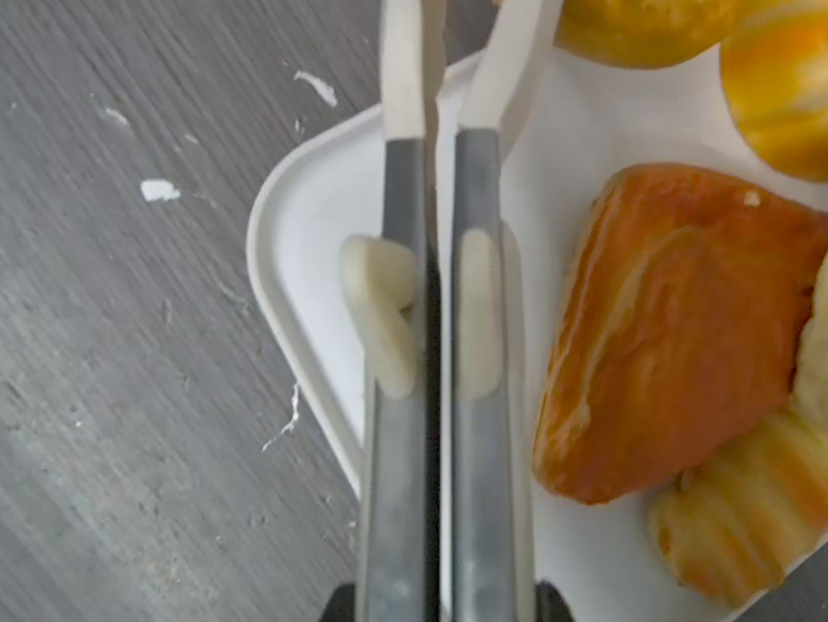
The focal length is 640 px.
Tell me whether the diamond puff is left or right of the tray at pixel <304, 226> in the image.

right

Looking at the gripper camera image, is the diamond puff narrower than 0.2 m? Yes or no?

yes

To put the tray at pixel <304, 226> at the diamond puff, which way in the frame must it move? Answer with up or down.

down

